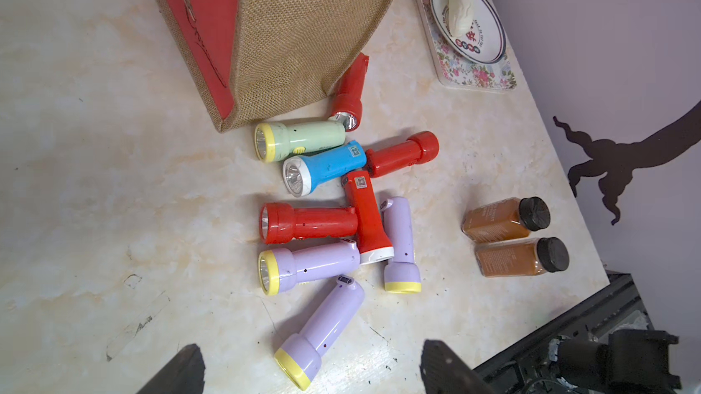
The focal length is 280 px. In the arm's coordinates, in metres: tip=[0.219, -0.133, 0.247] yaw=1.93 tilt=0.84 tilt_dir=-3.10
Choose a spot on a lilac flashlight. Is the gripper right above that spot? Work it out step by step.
Lilac flashlight: at (305, 346)
Where the gripper would land: (239, 320)
Error right in the image: about 0.067 m
Error up in the image: about -0.024 m
Image right, in the arm's axes = (cos(yaw), sin(yaw)) = (cos(1.93), sin(1.93)) = (-0.352, 0.936)
Image up, in the arm's axes = (-sin(yaw), cos(yaw)) = (-0.936, -0.352)
Move = error right * image right + error up * image up = 0.067 * (-0.352, 0.936) + (-0.024) * (-0.936, -0.352) = (-0.001, 0.071) m
Goal = tip + move = (0.219, -0.133) + (-0.001, 0.071) = (0.218, -0.062) m
Length of the move = sqrt((-0.001)^2 + 0.071^2) = 0.071 m
Lined up (within 0.02 m)? 0.071 >= 0.02, so no
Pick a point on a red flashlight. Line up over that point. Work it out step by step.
Red flashlight: at (411, 153)
Where the gripper would land: (239, 320)
Error right in the image: about 0.231 m
Error up in the image: about 0.214 m
Image right, in the arm's axes = (cos(yaw), sin(yaw)) = (cos(1.93), sin(1.93)) = (-0.352, 0.936)
Image up, in the arm's axes = (-sin(yaw), cos(yaw)) = (-0.936, -0.352)
Move = error right * image right + error up * image up = 0.231 * (-0.352, 0.936) + 0.214 * (-0.936, -0.352) = (-0.282, 0.141) m
Goal = tip + move = (0.219, -0.133) + (-0.282, 0.141) = (-0.063, 0.008) m
Length of the move = sqrt((-0.282)^2 + 0.141^2) = 0.315 m
Lined up before moving (within 0.02 m)? 0.315 >= 0.02, so no
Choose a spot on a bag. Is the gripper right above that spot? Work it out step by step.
Bag: at (272, 26)
Where the gripper would land: (239, 320)
Error right in the image: about -0.005 m, ignoring height (the point only appears right of the landing spot because of the viewpoint)
Error up in the image: about 0.232 m
Image right, in the arm's axes = (cos(yaw), sin(yaw)) = (cos(1.93), sin(1.93)) = (-0.352, 0.936)
Image up, in the arm's axes = (-sin(yaw), cos(yaw)) = (-0.936, -0.352)
Move = error right * image right + error up * image up = -0.005 * (-0.352, 0.936) + 0.232 * (-0.936, -0.352) = (-0.215, -0.086) m
Goal = tip + move = (0.219, -0.133) + (-0.215, -0.086) = (0.004, -0.219) m
Length of the move = sqrt((-0.215)^2 + (-0.086)^2) = 0.232 m
Lined up (within 0.02 m)? 0.232 >= 0.02, so no
